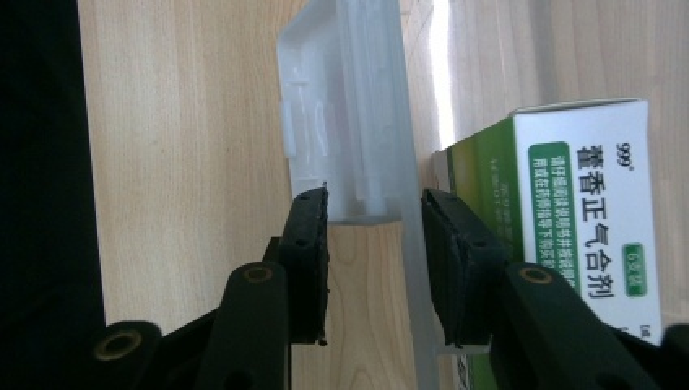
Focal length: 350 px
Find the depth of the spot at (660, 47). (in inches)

I'd estimate 6.5 in.

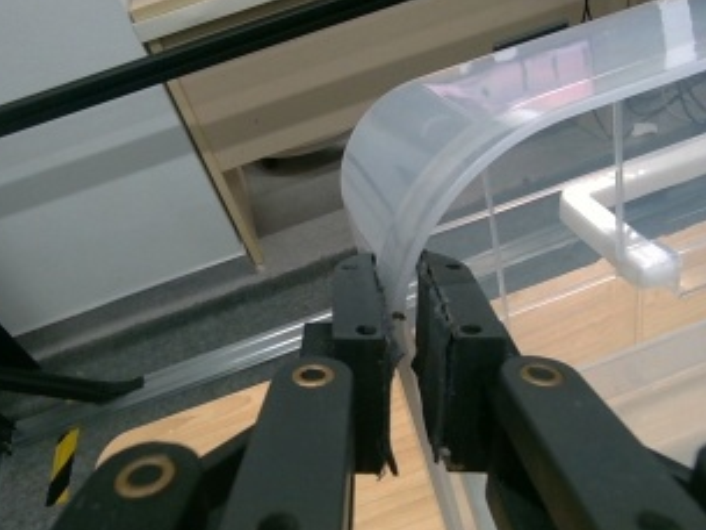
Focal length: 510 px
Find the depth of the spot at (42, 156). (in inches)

I'd estimate 44.9 in.

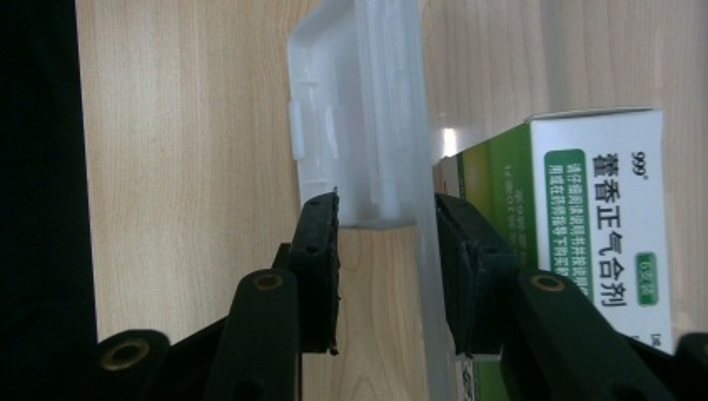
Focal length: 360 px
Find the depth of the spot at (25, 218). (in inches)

I'd estimate 9.1 in.

